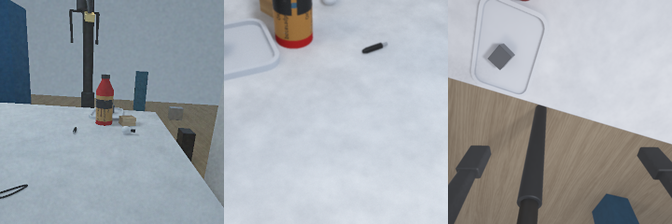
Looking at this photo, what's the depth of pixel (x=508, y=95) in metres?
1.113
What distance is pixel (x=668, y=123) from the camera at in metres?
0.425
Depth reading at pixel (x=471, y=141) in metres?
1.288
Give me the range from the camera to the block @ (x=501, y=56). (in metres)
0.285
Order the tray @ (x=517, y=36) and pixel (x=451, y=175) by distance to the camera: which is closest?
tray @ (x=517, y=36)
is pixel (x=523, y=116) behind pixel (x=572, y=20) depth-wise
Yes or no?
Yes
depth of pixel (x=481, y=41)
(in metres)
0.301
